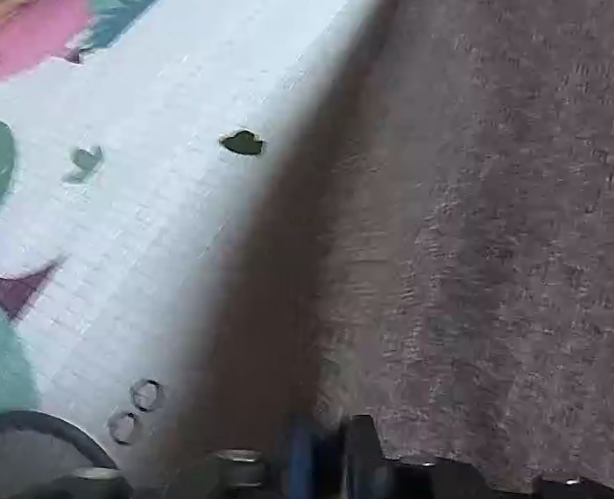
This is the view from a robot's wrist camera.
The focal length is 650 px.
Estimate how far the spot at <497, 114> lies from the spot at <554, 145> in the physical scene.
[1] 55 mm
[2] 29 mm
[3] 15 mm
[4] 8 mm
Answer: 2
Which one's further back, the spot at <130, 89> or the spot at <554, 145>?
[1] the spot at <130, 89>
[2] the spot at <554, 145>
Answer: 1
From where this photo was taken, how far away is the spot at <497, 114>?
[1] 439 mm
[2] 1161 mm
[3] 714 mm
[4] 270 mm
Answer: 4
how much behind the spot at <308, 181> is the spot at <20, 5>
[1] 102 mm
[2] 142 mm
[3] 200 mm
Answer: 2
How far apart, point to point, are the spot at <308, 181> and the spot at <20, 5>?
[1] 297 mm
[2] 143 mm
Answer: 1
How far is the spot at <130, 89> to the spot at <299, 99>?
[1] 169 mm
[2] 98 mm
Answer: 2
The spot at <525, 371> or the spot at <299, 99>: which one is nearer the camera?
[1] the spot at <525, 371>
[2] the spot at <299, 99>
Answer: 1
